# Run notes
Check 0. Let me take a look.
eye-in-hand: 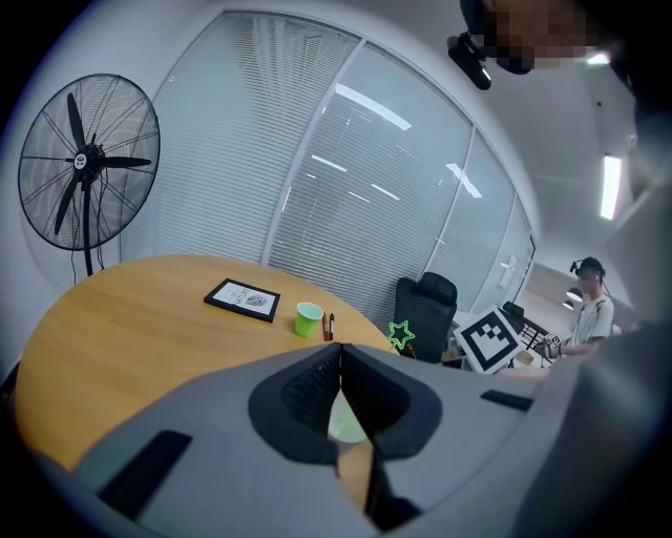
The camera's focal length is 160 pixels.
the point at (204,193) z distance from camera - 25.1 in.
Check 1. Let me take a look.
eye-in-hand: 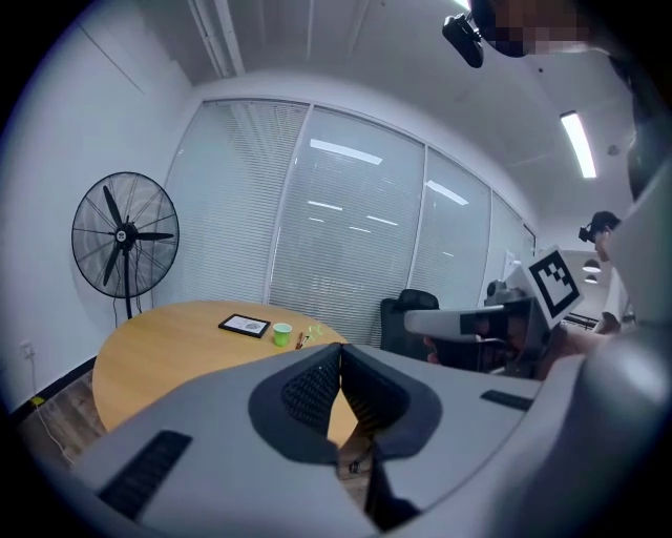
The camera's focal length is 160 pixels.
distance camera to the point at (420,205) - 47.9 in.
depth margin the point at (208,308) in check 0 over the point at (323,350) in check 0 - 9.8 in.
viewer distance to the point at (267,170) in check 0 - 27.2 in.
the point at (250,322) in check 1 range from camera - 27.2 in.
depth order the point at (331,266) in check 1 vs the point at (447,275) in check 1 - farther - The point at (447,275) in check 1.
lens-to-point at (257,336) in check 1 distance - 23.4 in.
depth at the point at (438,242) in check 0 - 42.2 in.
